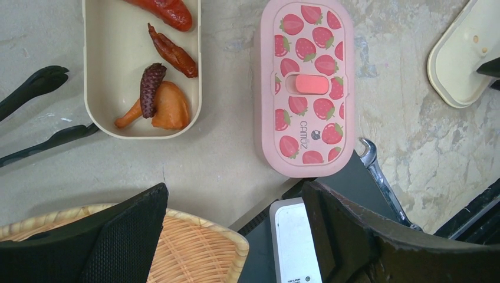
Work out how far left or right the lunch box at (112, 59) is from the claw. left by 0.140m
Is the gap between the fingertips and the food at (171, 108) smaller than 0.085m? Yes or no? no
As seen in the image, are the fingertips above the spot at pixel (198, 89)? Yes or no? no
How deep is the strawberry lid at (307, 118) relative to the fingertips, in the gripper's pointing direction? about 0.109m
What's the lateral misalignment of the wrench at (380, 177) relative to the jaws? right by 0.173m
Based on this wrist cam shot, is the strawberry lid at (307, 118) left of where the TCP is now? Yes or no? no
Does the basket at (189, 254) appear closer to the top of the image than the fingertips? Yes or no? no
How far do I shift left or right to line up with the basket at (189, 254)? left by 0.058m
